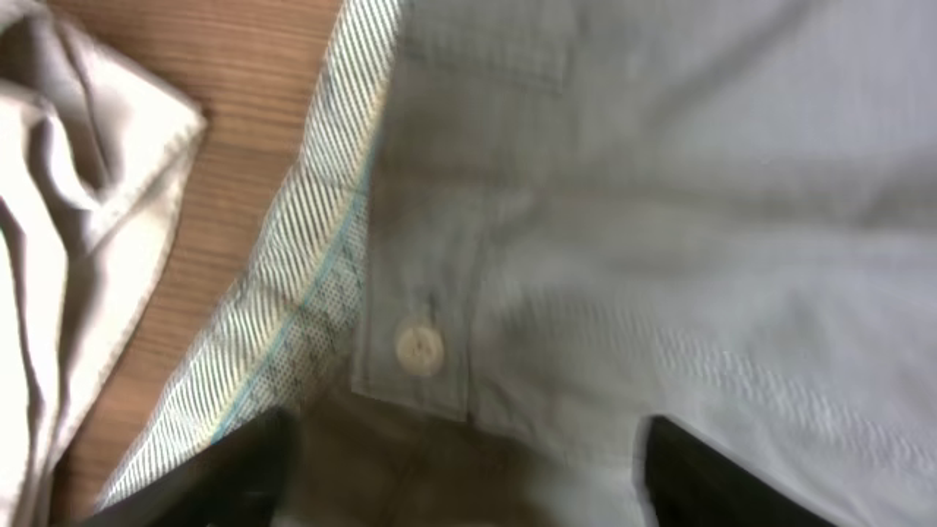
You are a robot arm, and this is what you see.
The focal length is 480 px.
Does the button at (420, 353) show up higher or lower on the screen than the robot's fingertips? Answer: The button at (420, 353) is higher in the image.
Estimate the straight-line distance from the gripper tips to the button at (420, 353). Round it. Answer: Close to 6 centimeters.
